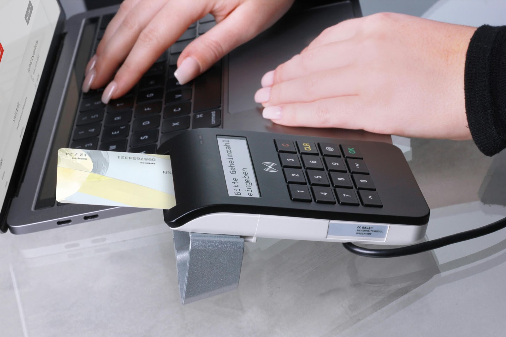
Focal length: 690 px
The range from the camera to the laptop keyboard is 424 mm.
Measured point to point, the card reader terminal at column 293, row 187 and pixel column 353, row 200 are 29 mm apart.
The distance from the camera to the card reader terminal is 320 mm.
